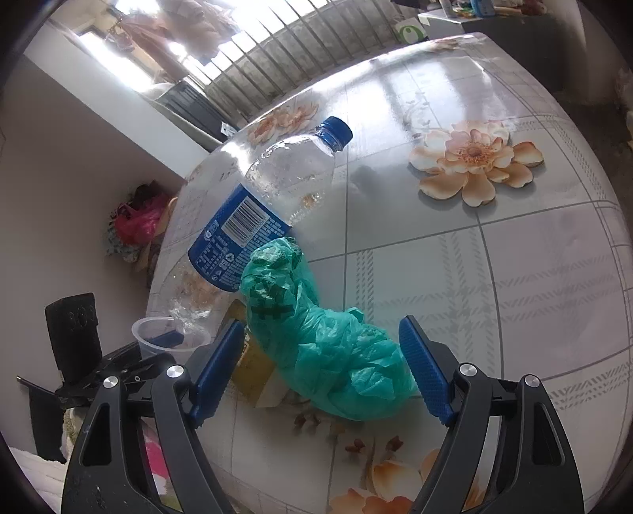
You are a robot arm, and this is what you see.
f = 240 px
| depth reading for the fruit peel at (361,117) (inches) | Not in frame. |
| table (x, y) | (514,285) |
